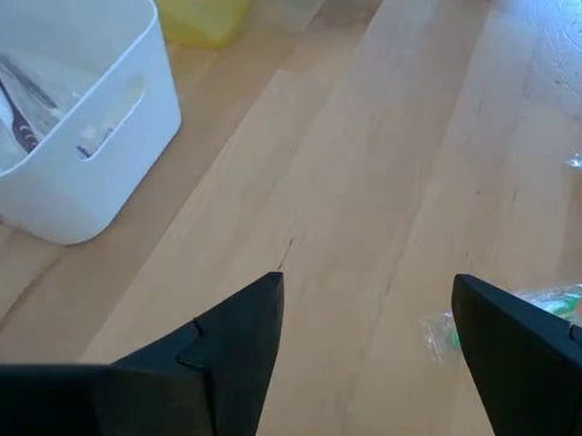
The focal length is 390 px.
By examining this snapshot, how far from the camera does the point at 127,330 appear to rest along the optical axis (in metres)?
0.224

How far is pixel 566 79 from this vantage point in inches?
11.98

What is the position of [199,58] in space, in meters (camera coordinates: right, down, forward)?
(-0.072, -0.128, 0.324)

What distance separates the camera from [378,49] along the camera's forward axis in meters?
0.326

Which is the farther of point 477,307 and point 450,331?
point 450,331

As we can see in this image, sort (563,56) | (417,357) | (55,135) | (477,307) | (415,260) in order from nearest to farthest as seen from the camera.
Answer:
(477,307), (55,135), (417,357), (415,260), (563,56)

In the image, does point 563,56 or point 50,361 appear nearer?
point 50,361

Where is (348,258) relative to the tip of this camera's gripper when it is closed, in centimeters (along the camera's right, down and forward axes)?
(1.4, 0.5, 13.1)

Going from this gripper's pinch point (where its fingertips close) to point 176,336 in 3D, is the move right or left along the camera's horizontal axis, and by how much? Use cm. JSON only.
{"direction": "left", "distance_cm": 4.1}

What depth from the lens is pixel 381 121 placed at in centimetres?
28.8

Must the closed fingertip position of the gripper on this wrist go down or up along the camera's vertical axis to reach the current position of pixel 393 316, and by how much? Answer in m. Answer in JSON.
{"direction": "down", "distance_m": 0.037}

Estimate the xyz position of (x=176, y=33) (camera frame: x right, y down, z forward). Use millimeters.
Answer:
(-91, -148, 326)

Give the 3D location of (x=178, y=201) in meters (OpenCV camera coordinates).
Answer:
(-0.072, -0.011, 0.262)

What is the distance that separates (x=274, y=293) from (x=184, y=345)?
3.0cm

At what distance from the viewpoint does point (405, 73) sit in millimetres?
312

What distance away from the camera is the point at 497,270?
23.0 centimetres

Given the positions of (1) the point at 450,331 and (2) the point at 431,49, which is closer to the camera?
(1) the point at 450,331

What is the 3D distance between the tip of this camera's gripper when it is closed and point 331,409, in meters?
0.121

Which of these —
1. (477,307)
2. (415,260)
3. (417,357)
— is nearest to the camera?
(477,307)

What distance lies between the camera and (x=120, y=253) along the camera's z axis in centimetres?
24.7

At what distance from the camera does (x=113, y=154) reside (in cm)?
23.0

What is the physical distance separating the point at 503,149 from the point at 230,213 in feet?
0.655

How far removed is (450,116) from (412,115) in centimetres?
2.9

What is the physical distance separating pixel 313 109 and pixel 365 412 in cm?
20.8

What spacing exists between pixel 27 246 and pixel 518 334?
0.271m

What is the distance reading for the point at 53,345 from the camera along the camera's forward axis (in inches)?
8.76
